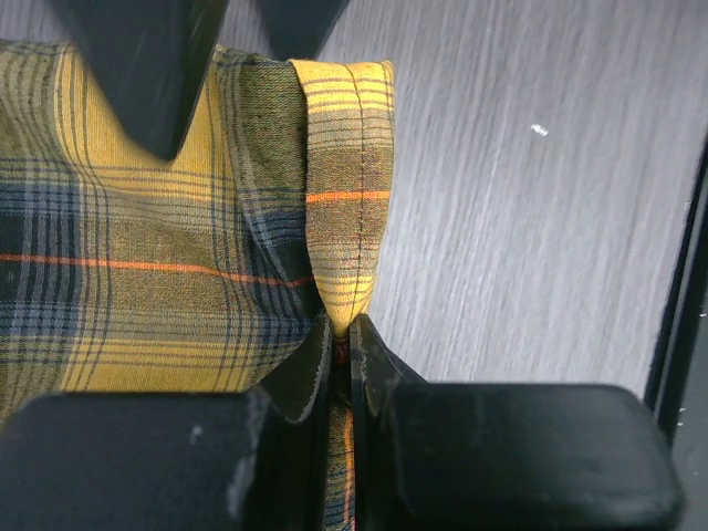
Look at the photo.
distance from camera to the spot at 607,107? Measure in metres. 0.215
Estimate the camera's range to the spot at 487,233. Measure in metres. 0.206
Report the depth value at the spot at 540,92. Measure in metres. 0.206
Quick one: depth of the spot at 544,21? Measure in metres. 0.204
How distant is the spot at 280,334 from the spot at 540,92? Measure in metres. 0.166
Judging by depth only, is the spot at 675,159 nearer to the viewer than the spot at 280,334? no
